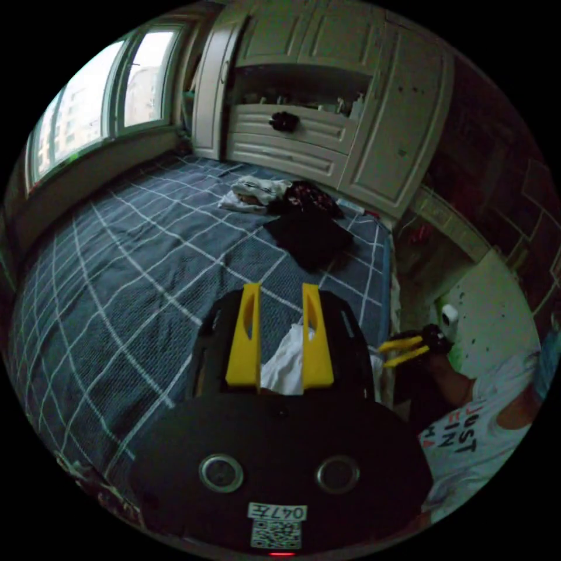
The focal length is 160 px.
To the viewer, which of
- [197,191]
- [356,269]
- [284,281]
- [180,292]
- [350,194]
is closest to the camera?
[180,292]

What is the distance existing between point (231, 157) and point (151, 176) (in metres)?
0.787

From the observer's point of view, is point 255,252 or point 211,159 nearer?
point 255,252

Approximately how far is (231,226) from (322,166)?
0.906 metres

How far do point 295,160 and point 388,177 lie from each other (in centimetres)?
72.3

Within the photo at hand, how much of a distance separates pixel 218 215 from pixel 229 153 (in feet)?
3.438

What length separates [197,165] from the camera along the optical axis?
1219 mm

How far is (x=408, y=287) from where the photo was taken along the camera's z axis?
5.660ft

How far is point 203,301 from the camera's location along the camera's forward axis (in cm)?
46.5

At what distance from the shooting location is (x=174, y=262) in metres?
0.530

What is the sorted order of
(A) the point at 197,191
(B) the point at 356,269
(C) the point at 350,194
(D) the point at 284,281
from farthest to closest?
(C) the point at 350,194, (A) the point at 197,191, (B) the point at 356,269, (D) the point at 284,281

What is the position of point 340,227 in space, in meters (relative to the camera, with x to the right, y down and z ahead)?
(0.299, -0.297, 0.789)

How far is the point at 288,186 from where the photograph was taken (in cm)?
91.2

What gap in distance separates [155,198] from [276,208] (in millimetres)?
803

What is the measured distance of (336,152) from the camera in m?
0.932

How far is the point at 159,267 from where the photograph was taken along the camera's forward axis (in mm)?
500

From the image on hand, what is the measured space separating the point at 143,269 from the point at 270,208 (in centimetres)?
67.6

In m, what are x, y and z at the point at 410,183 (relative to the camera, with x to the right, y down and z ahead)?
(0.932, -0.737, 0.840)

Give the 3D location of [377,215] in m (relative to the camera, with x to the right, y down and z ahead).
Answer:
(0.748, -0.547, 1.107)

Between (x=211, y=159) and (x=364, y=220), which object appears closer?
(x=364, y=220)

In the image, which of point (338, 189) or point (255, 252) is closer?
point (255, 252)

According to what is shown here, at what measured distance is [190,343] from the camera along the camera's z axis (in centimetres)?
37.3

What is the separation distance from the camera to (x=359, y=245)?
82.8 centimetres
